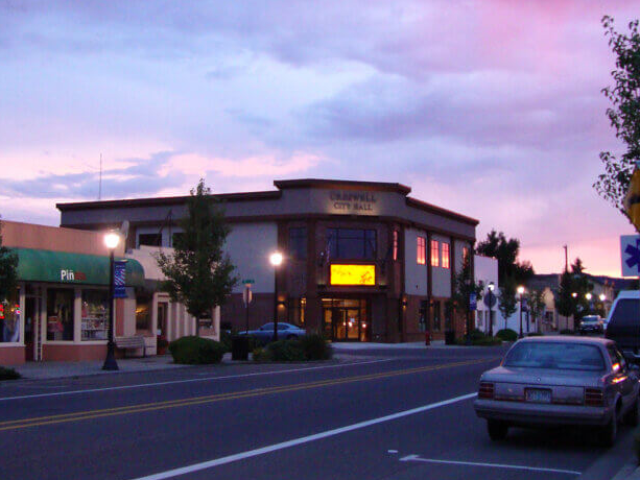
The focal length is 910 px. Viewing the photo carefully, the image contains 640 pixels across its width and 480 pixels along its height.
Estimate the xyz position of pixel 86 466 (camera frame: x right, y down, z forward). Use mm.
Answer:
(-2727, 2650, 10472)

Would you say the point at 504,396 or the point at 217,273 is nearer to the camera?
the point at 504,396

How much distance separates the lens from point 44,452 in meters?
11.4

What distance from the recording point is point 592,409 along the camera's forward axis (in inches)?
483

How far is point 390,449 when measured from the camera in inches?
492

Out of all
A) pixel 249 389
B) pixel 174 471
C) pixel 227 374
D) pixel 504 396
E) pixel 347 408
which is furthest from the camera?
pixel 227 374

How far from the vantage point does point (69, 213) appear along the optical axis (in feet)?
242

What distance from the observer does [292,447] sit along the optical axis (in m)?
12.5

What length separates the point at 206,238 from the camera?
1473 inches

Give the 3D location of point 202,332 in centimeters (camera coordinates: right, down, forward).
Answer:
(-573, 449, 4400)

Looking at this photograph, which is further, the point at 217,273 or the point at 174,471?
the point at 217,273

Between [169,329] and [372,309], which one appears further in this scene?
[372,309]

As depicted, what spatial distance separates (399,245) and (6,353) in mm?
39971

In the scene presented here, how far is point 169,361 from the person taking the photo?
116 feet

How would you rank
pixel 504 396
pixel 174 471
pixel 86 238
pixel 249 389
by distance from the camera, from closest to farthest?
pixel 174 471 < pixel 504 396 < pixel 249 389 < pixel 86 238

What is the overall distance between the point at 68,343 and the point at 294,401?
681 inches

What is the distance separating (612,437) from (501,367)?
1770 millimetres

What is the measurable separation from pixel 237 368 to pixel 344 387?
10.0 meters

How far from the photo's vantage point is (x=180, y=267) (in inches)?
1482

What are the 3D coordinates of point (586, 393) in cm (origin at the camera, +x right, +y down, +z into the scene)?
(352, 204, 1230)

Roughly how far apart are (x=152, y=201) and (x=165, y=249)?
12.9 m

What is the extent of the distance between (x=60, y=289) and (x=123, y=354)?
4.51 metres

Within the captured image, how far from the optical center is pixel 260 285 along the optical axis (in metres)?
64.6
